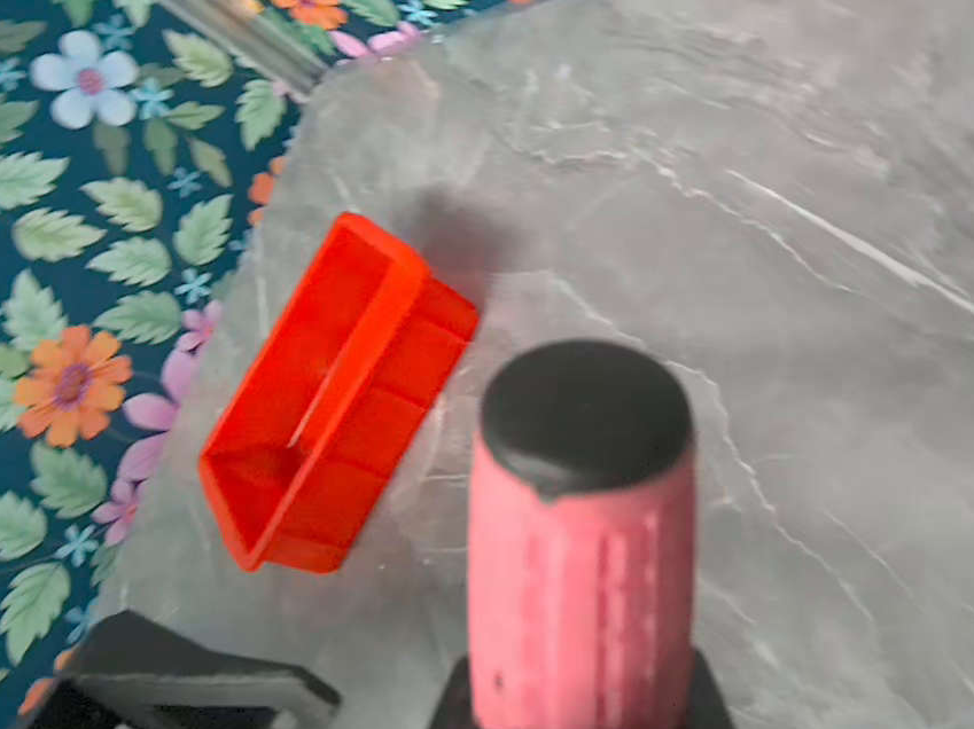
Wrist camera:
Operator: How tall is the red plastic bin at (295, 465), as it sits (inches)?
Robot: ~2.1 inches
